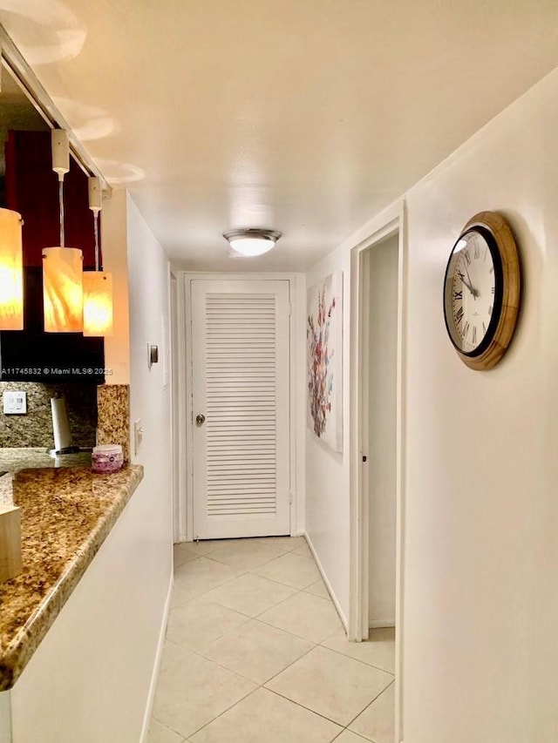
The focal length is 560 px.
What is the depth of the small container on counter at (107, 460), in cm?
186.7
